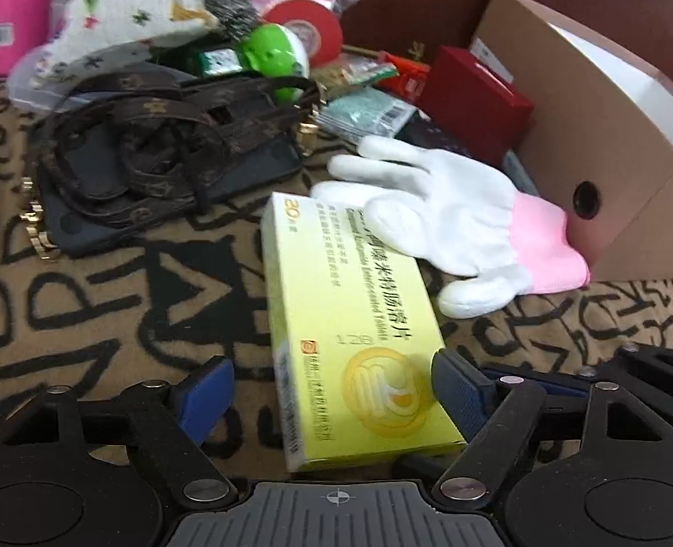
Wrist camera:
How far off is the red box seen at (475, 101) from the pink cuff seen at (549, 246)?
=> 119mm
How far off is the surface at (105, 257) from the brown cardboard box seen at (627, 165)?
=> 298mm
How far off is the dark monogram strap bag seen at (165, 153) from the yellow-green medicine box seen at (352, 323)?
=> 123mm
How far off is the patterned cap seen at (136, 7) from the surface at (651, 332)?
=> 389mm
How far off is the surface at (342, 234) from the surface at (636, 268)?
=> 246mm
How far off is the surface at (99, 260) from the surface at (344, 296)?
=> 113mm
